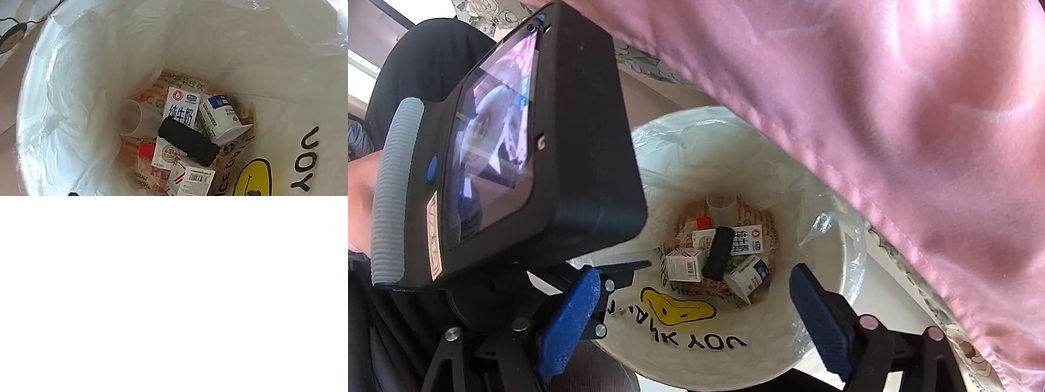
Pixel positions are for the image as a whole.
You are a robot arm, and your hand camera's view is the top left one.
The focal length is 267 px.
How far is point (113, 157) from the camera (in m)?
0.313
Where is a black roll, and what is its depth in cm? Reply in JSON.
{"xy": [188, 140], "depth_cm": 36.4}
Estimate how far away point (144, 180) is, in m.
0.380
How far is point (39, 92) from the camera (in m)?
0.144
